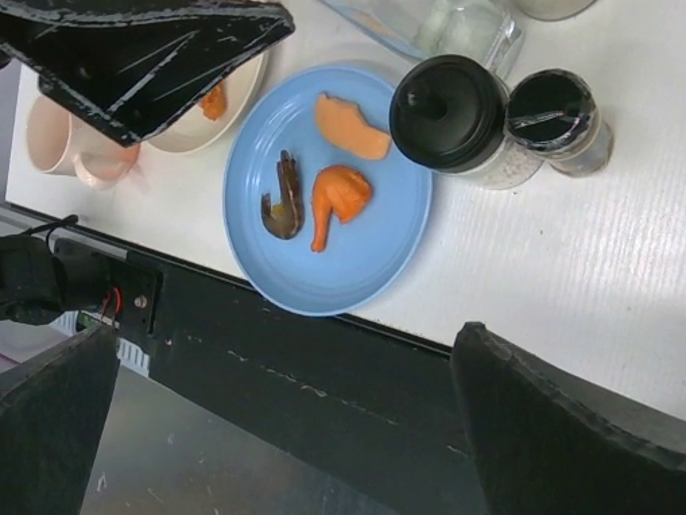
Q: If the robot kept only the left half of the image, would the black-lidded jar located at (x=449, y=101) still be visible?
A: no
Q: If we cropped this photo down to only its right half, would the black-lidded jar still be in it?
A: yes
